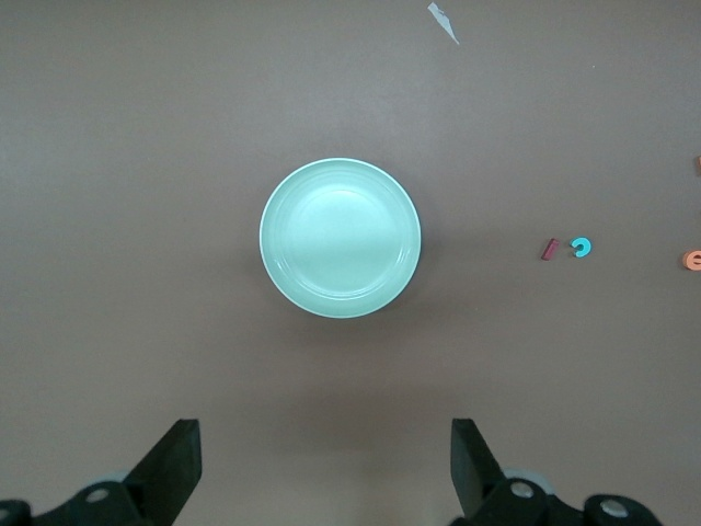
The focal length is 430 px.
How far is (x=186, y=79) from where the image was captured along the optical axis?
1.670 feet

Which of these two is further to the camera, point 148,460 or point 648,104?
point 648,104

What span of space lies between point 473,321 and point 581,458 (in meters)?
0.26

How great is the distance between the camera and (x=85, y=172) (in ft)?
1.76

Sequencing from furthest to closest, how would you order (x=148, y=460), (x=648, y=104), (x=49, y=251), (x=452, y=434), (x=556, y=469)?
(x=556, y=469) > (x=49, y=251) > (x=648, y=104) > (x=452, y=434) > (x=148, y=460)

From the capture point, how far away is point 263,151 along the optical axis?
1.720ft

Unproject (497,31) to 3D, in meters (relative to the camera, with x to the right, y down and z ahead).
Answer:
(0.167, -0.274, 0.487)

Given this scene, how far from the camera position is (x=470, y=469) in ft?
0.40

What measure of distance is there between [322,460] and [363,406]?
0.353 feet

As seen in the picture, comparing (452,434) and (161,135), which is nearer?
(452,434)

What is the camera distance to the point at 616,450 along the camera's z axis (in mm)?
594

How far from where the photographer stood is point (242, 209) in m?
0.54

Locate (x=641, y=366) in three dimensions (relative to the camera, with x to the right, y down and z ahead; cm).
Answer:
(38.8, 13.3, 56.8)

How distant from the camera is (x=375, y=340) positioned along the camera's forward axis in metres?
0.57

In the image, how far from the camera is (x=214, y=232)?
0.55 m

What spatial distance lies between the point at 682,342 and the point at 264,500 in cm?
62.8

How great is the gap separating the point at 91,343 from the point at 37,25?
402mm

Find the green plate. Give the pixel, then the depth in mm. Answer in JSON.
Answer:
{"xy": [341, 238], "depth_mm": 539}
